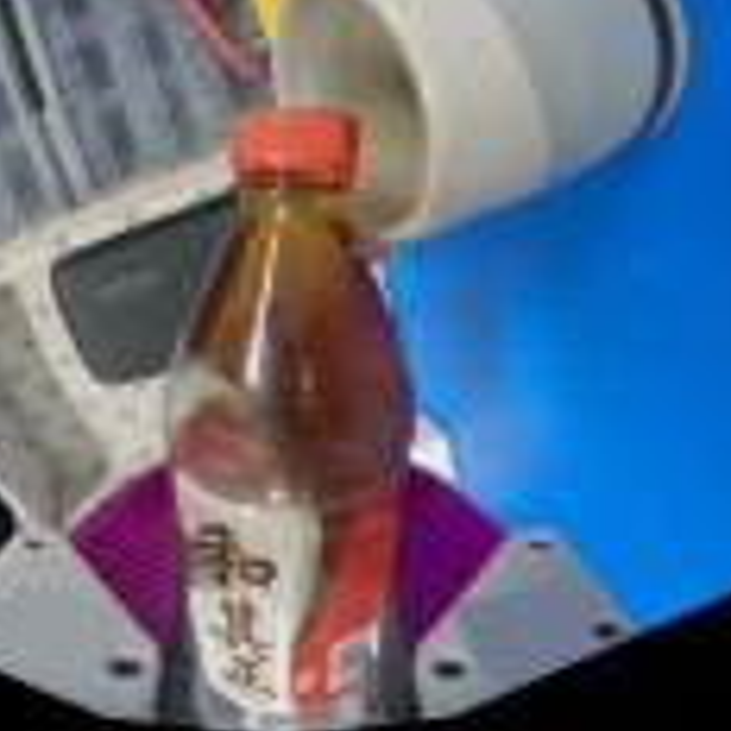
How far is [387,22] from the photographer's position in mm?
91

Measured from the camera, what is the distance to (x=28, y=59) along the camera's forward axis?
0.296m

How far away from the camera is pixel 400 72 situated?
0.149 metres

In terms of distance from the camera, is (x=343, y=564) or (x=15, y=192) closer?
(x=343, y=564)

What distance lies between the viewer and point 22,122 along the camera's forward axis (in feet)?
1.036

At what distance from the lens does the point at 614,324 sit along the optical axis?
0.223m

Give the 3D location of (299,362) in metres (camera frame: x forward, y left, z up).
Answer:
(0.100, 0.012, 0.000)

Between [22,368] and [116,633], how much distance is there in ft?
1.296

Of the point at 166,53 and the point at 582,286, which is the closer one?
the point at 582,286

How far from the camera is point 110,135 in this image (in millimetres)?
353

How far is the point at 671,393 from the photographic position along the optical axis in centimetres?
20.8

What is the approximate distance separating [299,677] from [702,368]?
0.174 metres

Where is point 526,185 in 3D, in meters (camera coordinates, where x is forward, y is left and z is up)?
(0.125, -0.040, 0.041)

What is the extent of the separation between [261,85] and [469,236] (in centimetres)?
17.9

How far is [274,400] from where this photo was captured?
0.327 feet

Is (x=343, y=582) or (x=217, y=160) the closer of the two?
(x=343, y=582)

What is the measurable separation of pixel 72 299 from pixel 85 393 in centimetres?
13.8
